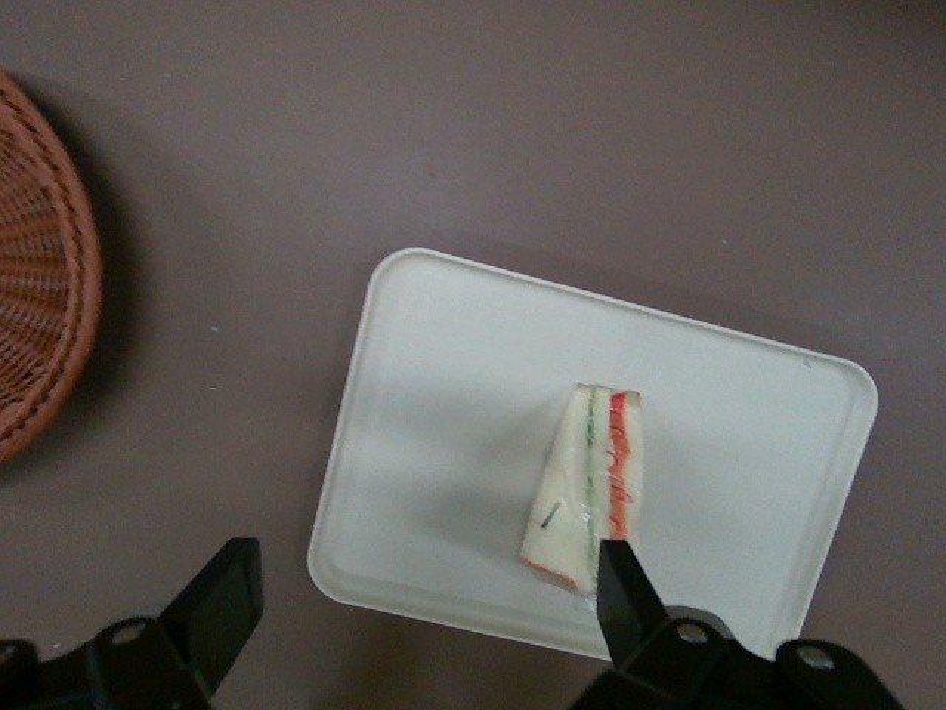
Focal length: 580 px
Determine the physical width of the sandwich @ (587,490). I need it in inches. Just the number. 2.8
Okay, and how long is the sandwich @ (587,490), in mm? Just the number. 136
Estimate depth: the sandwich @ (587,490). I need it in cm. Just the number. 36.8
